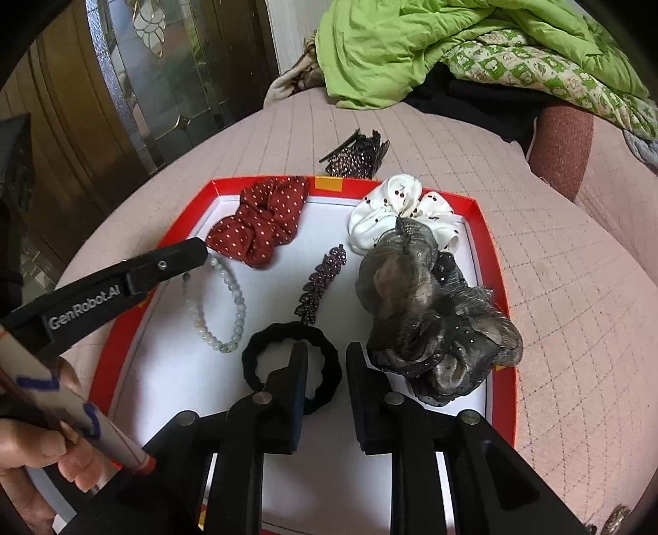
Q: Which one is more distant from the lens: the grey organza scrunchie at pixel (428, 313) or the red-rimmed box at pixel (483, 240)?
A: The red-rimmed box.
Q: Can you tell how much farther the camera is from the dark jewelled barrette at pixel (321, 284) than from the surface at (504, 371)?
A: 2.2 in.
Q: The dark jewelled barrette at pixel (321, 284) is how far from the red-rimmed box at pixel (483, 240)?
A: 5.2 in.
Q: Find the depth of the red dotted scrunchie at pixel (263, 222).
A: 6.8 in.
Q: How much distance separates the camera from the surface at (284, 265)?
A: 7.3 in.
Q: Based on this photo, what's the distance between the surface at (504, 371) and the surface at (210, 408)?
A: 7.0 in.
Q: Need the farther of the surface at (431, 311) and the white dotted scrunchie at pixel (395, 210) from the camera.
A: The white dotted scrunchie at pixel (395, 210).
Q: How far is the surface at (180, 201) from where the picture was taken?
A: 10.7 in.
